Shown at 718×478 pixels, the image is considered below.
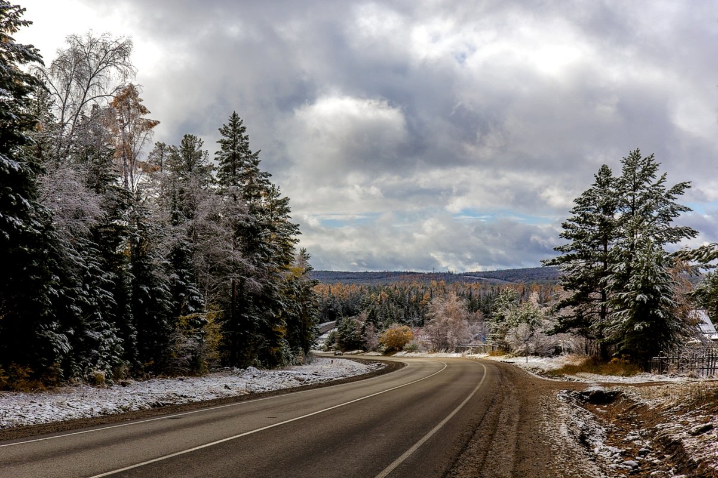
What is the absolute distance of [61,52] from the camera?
60.9ft

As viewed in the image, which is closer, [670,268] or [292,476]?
[292,476]

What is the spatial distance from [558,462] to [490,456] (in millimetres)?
1173

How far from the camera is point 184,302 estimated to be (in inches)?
922

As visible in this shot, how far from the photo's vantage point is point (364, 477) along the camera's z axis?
6.56 meters

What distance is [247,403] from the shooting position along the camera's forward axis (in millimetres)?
14516

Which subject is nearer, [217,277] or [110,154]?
[110,154]

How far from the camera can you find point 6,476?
20.8ft

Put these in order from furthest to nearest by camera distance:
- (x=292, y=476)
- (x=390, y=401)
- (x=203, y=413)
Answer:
(x=390, y=401) > (x=203, y=413) > (x=292, y=476)

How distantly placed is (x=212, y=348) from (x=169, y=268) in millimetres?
5524

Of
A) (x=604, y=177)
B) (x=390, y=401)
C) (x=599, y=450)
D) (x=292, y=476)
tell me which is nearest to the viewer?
(x=292, y=476)

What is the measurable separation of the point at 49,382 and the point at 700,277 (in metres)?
33.5

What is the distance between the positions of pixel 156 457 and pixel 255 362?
2331 centimetres

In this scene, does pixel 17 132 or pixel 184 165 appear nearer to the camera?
pixel 17 132

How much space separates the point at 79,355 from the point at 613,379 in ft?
82.3

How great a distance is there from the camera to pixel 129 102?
70.7ft

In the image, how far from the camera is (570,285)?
28359mm

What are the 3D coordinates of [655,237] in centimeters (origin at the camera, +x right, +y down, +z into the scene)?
(1965, -8, 2786)

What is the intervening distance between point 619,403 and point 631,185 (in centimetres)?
1962

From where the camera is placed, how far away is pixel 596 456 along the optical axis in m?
8.30

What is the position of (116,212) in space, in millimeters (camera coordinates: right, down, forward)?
(-11360, -1233, 19719)

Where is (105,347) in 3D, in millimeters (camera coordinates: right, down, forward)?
(-10894, 4671, 18062)

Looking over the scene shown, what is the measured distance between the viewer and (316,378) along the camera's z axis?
2494 cm
